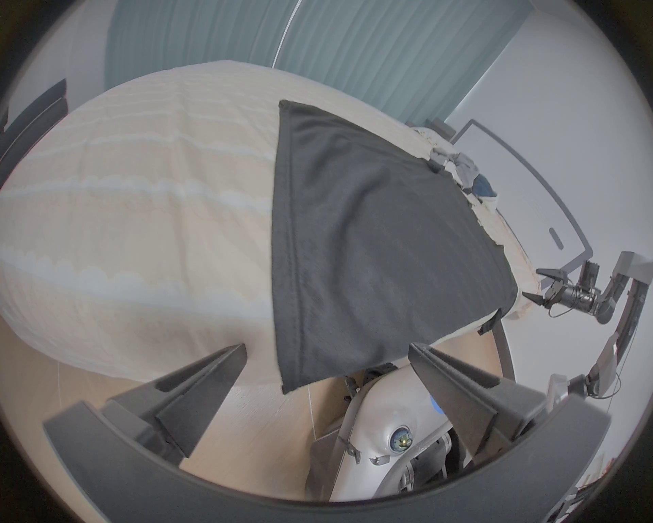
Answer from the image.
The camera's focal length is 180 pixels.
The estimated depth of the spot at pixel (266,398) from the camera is 380 millimetres.
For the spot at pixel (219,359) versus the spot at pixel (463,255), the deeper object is the spot at pixel (463,255).
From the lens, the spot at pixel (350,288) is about 119 millimetres away.
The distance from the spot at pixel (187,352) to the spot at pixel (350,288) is 108 millimetres.
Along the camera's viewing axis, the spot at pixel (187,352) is 74 millimetres out.
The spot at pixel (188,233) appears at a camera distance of 89 millimetres.
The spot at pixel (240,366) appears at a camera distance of 80 millimetres.
